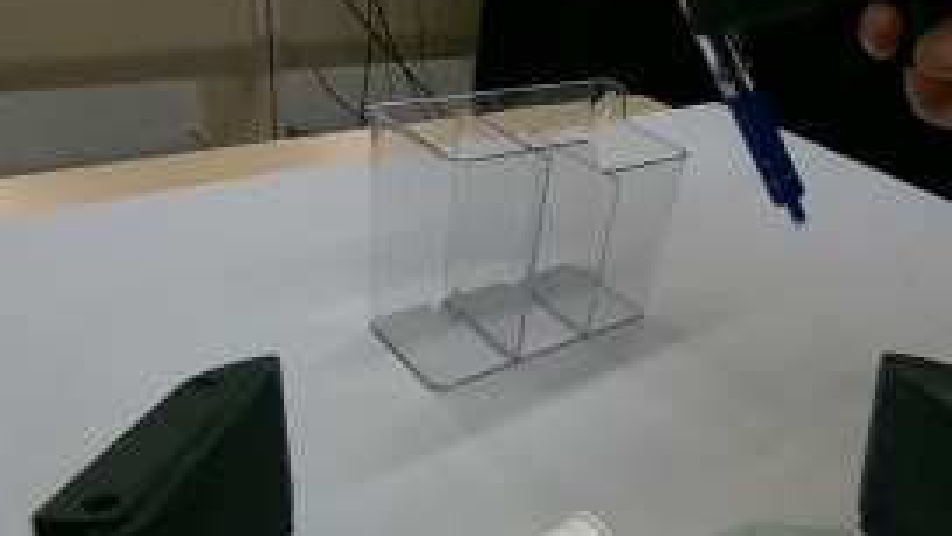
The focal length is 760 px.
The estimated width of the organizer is 13.1 centimeters.
